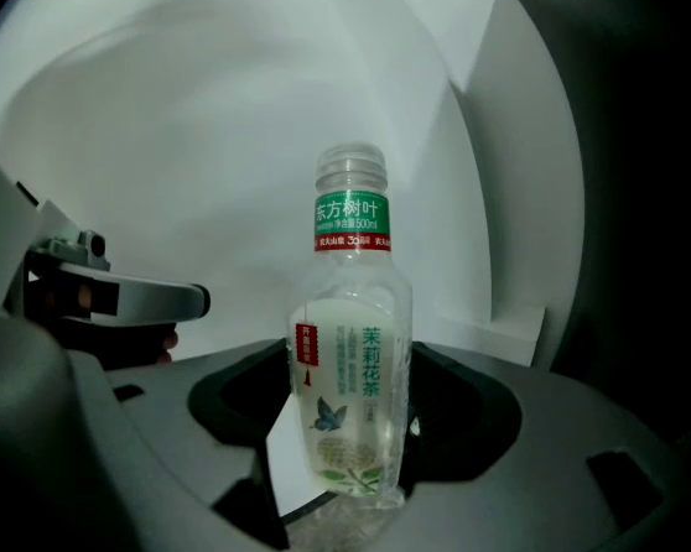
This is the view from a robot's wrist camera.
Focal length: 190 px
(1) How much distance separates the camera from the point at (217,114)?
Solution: The camera is 164 mm from the point at (217,114).
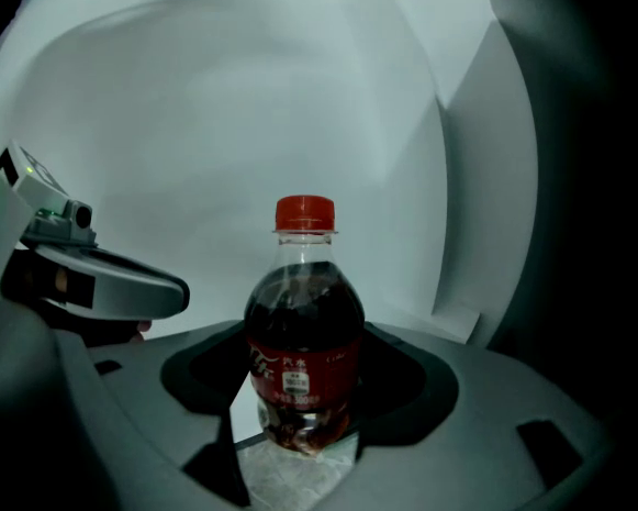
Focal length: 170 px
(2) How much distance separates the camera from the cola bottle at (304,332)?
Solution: The camera is 56 mm from the cola bottle at (304,332).
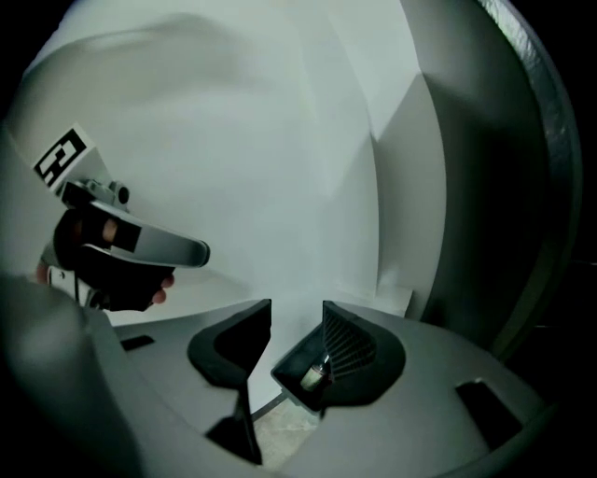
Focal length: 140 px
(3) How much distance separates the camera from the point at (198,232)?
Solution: The camera is 208 mm from the point at (198,232).
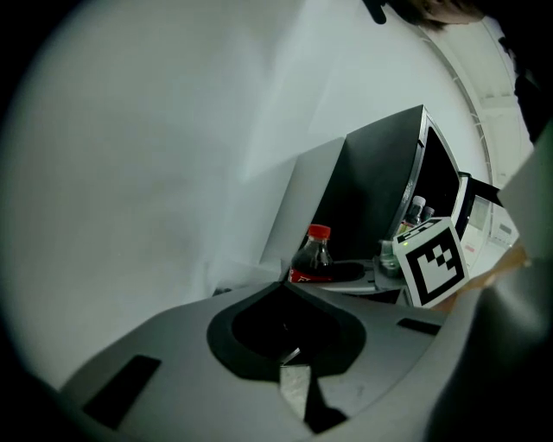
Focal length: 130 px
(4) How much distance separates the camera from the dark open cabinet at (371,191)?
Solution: The camera is 290 mm from the dark open cabinet at (371,191).
